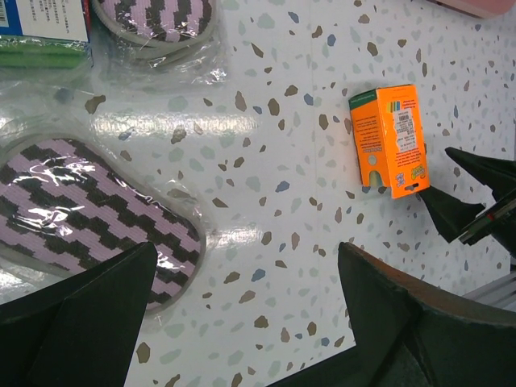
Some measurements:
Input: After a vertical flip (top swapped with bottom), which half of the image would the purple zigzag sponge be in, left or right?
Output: Left
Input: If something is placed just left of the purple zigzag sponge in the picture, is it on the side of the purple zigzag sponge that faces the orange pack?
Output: No
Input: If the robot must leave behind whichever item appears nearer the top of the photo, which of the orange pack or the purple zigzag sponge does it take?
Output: The purple zigzag sponge
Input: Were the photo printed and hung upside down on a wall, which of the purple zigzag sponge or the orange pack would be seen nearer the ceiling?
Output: The purple zigzag sponge
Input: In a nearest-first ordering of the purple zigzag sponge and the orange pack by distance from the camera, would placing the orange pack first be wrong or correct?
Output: Wrong
